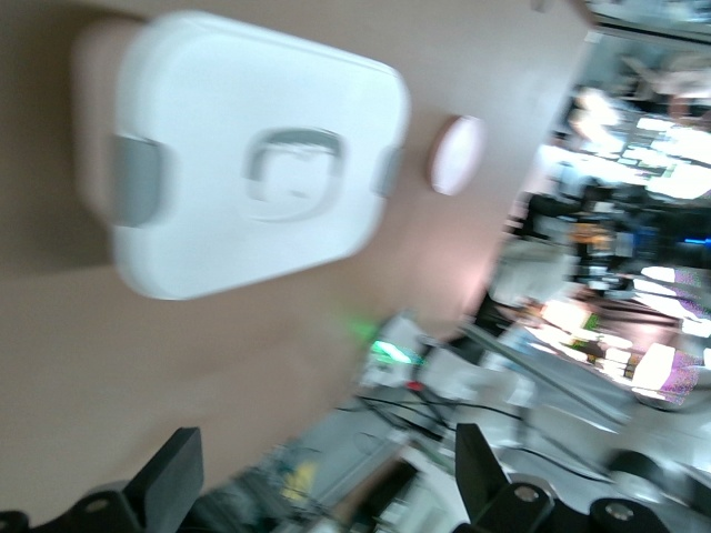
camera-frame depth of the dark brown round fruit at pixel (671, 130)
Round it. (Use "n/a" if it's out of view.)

n/a

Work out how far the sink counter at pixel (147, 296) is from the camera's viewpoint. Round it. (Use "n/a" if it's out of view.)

n/a

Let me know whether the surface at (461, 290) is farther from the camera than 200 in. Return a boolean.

False

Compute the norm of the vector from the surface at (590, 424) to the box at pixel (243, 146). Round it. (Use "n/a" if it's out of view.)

34 in

